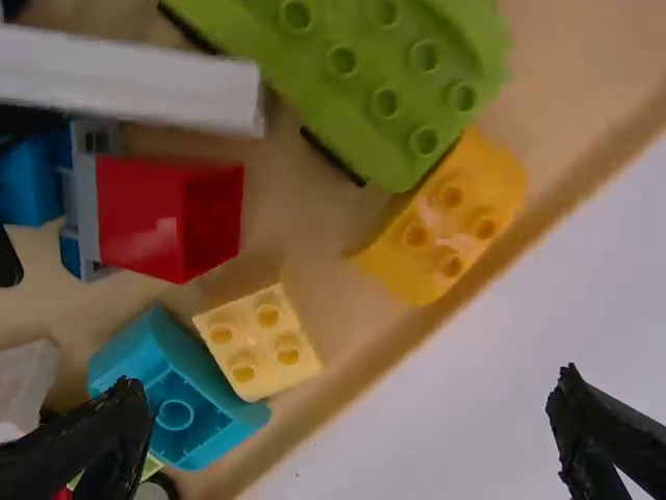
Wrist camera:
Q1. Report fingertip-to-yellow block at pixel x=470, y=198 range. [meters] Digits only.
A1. 0.079

